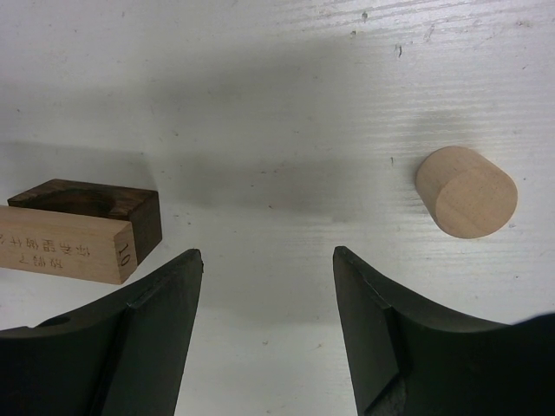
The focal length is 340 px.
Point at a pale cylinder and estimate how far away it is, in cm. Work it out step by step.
Location: (469, 195)
Edges: (429, 156), (499, 227)
Span in the image = √((499 − 429)² + (227 − 156)²) = 100 px
Real span ≈ 3.7 cm
Distance = focal length × real span ÷ span in the image = 340 × 3.7 ÷ 100 = 12.6 cm
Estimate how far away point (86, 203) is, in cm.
16.0
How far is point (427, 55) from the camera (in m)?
0.130
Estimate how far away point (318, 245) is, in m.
0.171
